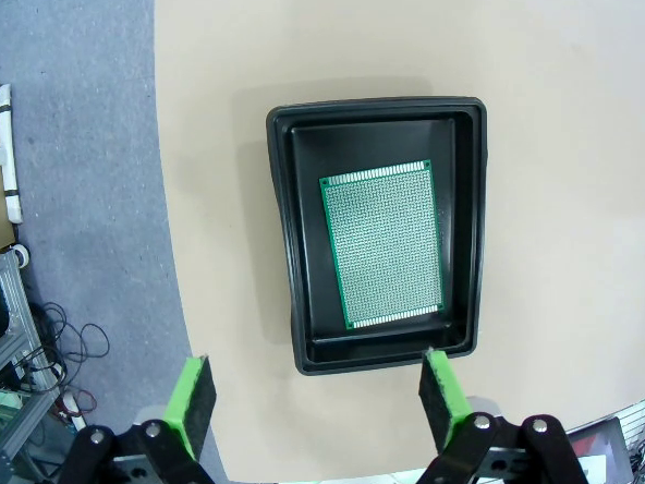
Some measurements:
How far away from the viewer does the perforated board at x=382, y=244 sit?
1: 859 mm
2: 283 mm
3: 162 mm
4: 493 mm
2
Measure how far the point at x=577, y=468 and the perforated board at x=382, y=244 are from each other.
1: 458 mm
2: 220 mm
2
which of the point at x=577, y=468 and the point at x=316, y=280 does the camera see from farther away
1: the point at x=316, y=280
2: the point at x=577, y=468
1
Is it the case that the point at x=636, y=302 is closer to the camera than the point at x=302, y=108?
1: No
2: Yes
1
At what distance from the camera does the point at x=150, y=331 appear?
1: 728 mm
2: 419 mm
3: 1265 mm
3
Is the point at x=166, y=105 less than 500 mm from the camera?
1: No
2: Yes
2
